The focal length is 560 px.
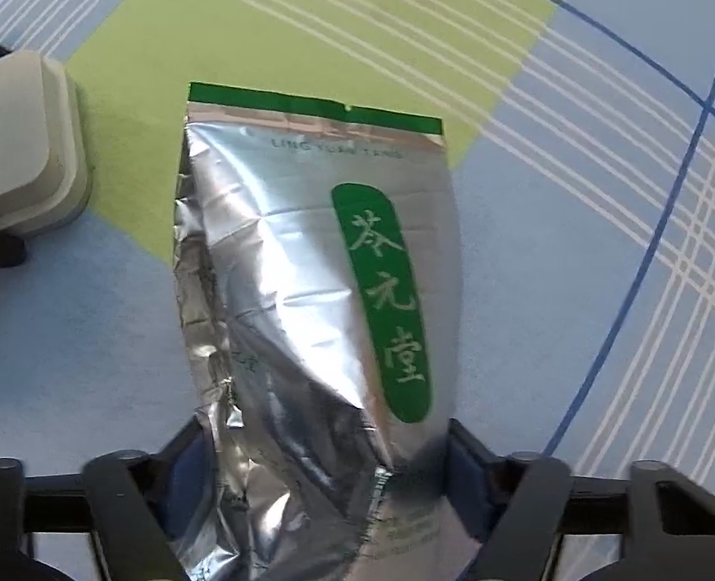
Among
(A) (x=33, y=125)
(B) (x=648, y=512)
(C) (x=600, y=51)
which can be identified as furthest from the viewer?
(C) (x=600, y=51)

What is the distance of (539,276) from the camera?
0.178 metres

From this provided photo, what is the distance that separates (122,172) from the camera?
0.177 meters

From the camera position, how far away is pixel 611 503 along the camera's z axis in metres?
0.078

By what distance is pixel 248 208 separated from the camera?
0.116 m

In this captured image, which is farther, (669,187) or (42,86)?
(669,187)

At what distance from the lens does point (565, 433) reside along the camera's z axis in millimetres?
169

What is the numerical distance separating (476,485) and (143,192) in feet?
0.451

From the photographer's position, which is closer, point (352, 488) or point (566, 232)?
point (352, 488)

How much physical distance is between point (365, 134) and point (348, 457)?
0.079 meters

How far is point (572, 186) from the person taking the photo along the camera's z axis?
0.606 feet

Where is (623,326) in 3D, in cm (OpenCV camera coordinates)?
(8.9, 1.2, 17.6)

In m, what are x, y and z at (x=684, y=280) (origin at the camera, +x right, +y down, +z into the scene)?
(0.117, -0.004, 0.181)

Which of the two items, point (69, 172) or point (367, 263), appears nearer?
point (367, 263)

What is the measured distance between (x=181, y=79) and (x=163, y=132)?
0.071 feet

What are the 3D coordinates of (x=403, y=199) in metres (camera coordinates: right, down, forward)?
(0.011, -0.021, 0.134)

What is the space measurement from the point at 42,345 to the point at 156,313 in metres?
0.041

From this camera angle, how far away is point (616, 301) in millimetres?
178

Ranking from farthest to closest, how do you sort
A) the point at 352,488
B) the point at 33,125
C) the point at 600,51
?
1. the point at 600,51
2. the point at 33,125
3. the point at 352,488

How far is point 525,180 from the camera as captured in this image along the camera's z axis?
18.4 cm

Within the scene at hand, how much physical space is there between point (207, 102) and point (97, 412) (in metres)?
0.101

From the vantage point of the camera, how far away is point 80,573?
0.139m

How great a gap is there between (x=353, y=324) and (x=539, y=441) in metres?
0.091
